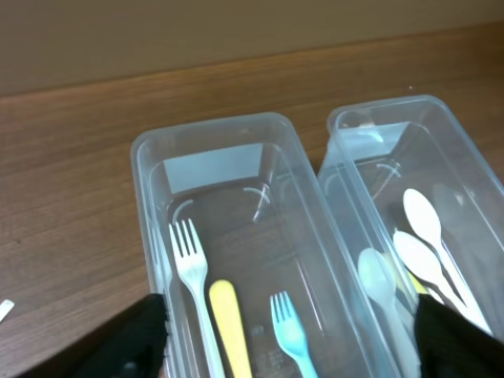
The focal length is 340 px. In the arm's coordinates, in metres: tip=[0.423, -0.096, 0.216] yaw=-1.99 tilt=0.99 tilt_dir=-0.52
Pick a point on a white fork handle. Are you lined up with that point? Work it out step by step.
White fork handle: at (213, 360)
Going straight down, the gripper lands at: (249, 361)
Offset right in the image ≈ -0.030 m
Offset up in the image ≈ 0.000 m
Image right, in the arm's axes = (cos(yaw), sin(yaw)) = (cos(-1.99), sin(-1.99)) = (-0.407, -0.913)
Image up, in the arm's axes = (-sin(yaw), cos(yaw)) = (0.913, -0.407)
Move = offset right * image right + offset up * image up = -0.030 * (-0.407, -0.913) + 0.000 * (0.913, -0.407) = (0.012, 0.027) m
Target = tip + move = (0.423, -0.096) + (0.012, 0.027) = (0.435, -0.069) m
Length of the move = sqrt(0.012^2 + 0.027^2) = 0.030 m
Lined up (within 0.02 m)? 0.030 >= 0.02, so no
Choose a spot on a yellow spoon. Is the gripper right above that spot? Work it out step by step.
Yellow spoon: at (223, 293)
Going straight down, the gripper lands at: (249, 361)
Offset right in the image ≈ -0.028 m
Offset up in the image ≈ 0.053 m
Image right, in the arm's axes = (cos(yaw), sin(yaw)) = (cos(-1.99), sin(-1.99)) = (-0.407, -0.913)
Image up, in the arm's axes = (-sin(yaw), cos(yaw)) = (0.913, -0.407)
Move = offset right * image right + offset up * image up = -0.028 * (-0.407, -0.913) + 0.053 * (0.913, -0.407) = (0.060, 0.004) m
Target = tip + move = (0.423, -0.096) + (0.060, 0.004) = (0.483, -0.092) m
Length of the move = sqrt(0.060^2 + 0.004^2) = 0.060 m
Lined up (within 0.02 m)? 0.060 >= 0.02, so no
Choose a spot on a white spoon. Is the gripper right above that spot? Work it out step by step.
White spoon: at (377, 278)
Going straight down, the gripper lands at: (249, 361)
Offset right in the image ≈ 0.117 m
Offset up in the image ≈ 0.074 m
Image right, in the arm's axes = (cos(yaw), sin(yaw)) = (cos(-1.99), sin(-1.99)) = (-0.407, -0.913)
Image up, in the arm's axes = (-sin(yaw), cos(yaw)) = (0.913, -0.407)
Move = offset right * image right + offset up * image up = 0.117 * (-0.407, -0.913) + 0.074 * (0.913, -0.407) = (0.020, -0.137) m
Target = tip + move = (0.423, -0.096) + (0.020, -0.137) = (0.443, -0.233) m
Length of the move = sqrt(0.020^2 + (-0.137)^2) = 0.138 m
Lined up (within 0.02 m)? 0.138 >= 0.02, so no
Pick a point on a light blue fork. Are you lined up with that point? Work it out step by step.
Light blue fork: at (288, 329)
Going straight down, the gripper lands at: (249, 361)
Offset right in the image ≈ 0.032 m
Offset up in the image ≈ 0.026 m
Image right, in the arm's axes = (cos(yaw), sin(yaw)) = (cos(-1.99), sin(-1.99)) = (-0.407, -0.913)
Image up, in the arm's axes = (-sin(yaw), cos(yaw)) = (0.913, -0.407)
Move = offset right * image right + offset up * image up = 0.032 * (-0.407, -0.913) + 0.026 * (0.913, -0.407) = (0.011, -0.040) m
Target = tip + move = (0.423, -0.096) + (0.011, -0.040) = (0.434, -0.136) m
Length of the move = sqrt(0.011^2 + (-0.040)^2) = 0.041 m
Lined up (within 0.02 m)? 0.041 >= 0.02, so no
